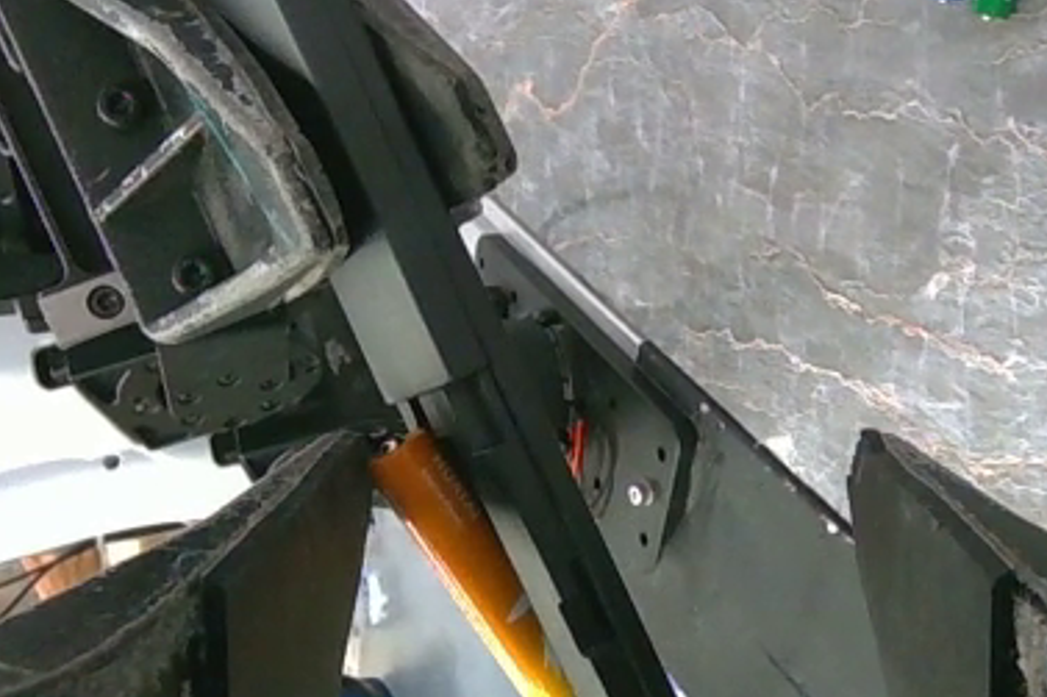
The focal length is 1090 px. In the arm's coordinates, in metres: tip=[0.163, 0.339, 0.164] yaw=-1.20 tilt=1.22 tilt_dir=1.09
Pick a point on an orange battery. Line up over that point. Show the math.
Orange battery: at (415, 473)
Spot straight below the gripper: (606, 456)
Gap right in the picture ≈ -0.007 m
Gap up in the picture ≈ -0.001 m
Picture right, in the arm's axes = (cos(yaw), sin(yaw)) = (cos(-1.20), sin(-1.20)) = (0.362, -0.932)
Picture up, in the arm's axes = (-sin(yaw), cos(yaw)) = (0.932, 0.362)
Move = gap right · picture right + gap up · picture up = -0.007 · (0.362, -0.932) + (-0.001) · (0.932, 0.362) = (-0.003, 0.006) m
Target = tip + move = (0.163, 0.339) + (-0.003, 0.006) = (0.160, 0.345) m
Distance to move = √((-0.003)² + 0.006²) = 0.007 m
Lined up already (within 0.02 m)? 0.007 < 0.02, so yes
